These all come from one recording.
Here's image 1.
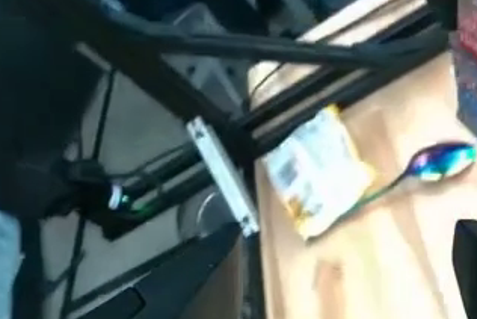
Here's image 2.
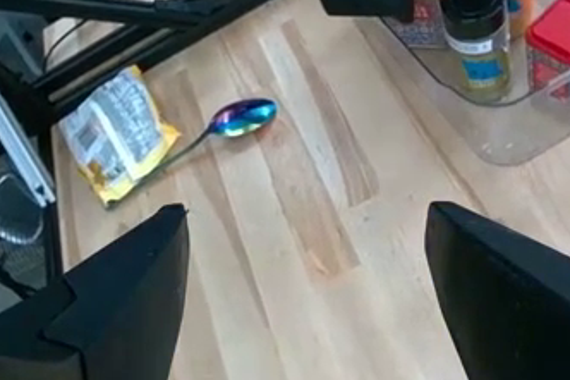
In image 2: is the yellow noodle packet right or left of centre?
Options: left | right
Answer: left
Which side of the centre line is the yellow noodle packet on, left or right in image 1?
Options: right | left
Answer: right
